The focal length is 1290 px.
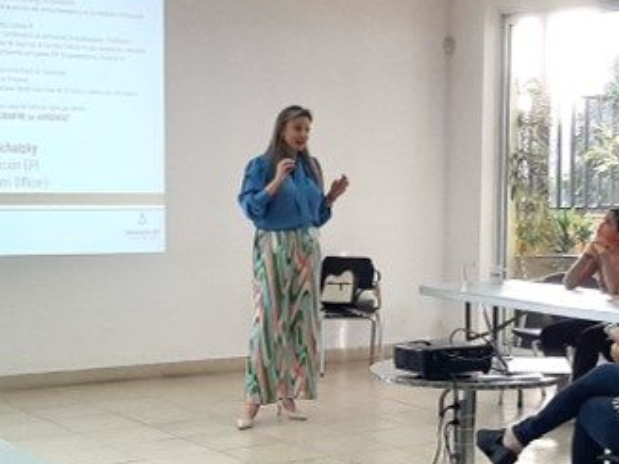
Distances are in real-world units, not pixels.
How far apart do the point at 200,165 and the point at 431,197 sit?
1.88 m

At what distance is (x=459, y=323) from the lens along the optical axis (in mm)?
9412

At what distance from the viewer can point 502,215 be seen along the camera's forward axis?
367 inches

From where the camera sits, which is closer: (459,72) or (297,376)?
(297,376)

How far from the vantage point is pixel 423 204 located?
942 centimetres

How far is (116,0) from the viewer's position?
8168 millimetres

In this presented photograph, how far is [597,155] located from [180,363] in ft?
10.3

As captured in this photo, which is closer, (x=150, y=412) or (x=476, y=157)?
(x=150, y=412)

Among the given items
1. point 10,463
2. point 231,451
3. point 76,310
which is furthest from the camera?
point 76,310

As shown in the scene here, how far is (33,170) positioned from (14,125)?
0.29 m

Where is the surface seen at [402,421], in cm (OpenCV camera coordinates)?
(51, 103, 699)

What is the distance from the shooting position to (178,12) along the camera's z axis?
27.5 ft

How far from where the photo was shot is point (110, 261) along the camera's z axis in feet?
27.1

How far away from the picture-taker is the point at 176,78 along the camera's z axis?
8397 mm

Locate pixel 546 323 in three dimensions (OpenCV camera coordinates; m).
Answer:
(1.38, 0.53, 7.48)

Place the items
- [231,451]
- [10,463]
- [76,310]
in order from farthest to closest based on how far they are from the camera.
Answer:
[76,310] → [231,451] → [10,463]

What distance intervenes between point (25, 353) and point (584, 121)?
13.2ft

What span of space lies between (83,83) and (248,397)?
245 centimetres

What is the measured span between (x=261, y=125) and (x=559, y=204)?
217cm

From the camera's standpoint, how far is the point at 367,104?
30.0ft

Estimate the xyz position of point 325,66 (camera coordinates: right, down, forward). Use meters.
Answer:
(0.11, -1.13, 8.93)

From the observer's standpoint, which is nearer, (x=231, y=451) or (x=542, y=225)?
(x=231, y=451)

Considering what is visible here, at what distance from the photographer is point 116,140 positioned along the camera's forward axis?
26.9ft
